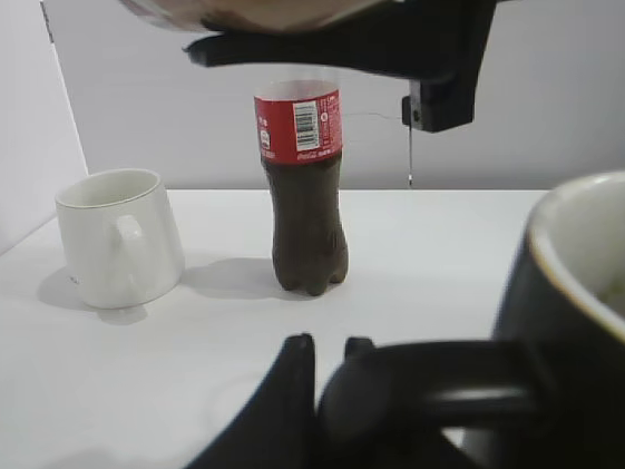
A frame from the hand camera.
**Question:** distance from camera to point [279, 234] (mm)?
**Answer:** 426 mm

**Question:** Along the camera's optical axis, how much farther is point [233, 231] than point [481, 319] (mm)?
**Answer:** 159 mm

**Question:** distance point [374, 128] and point [279, 234]
In mm, please.
**Answer:** 256 mm

**Question:** What's the z-distance of point [374, 128] from the camera (mm)?
**Answer:** 629 mm

**Question:** From the camera's point of view, how much farther is point [242, 172] than point [147, 177] (mm)?
**Answer:** 194 mm

**Question:** Depth reading at point [381, 455] (mm)?
**Answer:** 72 mm

**Question:** Please give distance of point [233, 231] from point [147, 177]. In mm, please.
**Answer:** 113 mm

